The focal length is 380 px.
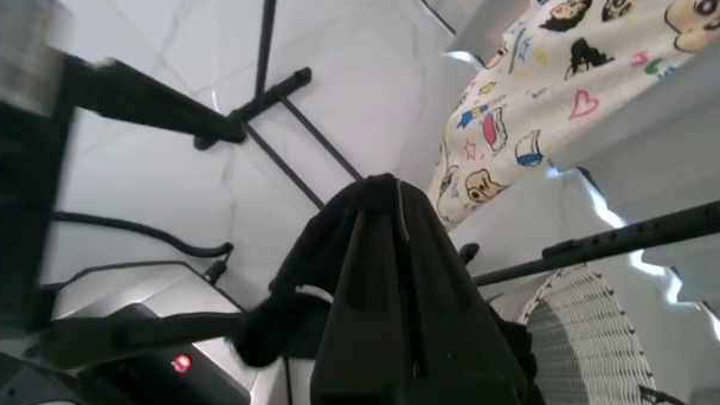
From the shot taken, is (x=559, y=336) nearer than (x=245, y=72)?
Yes

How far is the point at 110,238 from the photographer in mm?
868

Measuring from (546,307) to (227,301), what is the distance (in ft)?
2.164

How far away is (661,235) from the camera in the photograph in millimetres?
491

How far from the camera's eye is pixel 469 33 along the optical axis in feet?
4.283

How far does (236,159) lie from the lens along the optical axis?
3.329 feet

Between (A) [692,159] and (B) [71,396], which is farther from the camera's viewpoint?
(A) [692,159]

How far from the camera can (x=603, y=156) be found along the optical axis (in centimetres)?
126.6

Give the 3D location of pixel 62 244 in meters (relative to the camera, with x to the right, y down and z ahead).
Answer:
(-0.660, 0.093, 0.839)

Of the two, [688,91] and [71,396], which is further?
[688,91]

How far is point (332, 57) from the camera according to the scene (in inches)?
47.96

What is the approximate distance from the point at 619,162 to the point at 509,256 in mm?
479

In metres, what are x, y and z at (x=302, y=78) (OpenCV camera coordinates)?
(-0.169, -0.363, 1.129)

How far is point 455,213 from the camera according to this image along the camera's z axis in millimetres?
413

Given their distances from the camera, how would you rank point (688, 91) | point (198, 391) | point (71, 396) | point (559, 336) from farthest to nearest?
1. point (688, 91)
2. point (559, 336)
3. point (198, 391)
4. point (71, 396)

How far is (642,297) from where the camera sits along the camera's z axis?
4.285 ft

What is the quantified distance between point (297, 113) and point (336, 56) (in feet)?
0.846

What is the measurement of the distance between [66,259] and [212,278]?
394mm

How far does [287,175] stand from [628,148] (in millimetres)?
1047

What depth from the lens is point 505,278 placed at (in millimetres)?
772

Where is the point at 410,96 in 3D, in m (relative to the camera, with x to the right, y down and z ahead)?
(0.166, -0.349, 1.269)

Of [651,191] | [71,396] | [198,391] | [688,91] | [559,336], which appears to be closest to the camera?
[71,396]

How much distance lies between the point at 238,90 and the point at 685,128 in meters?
1.234
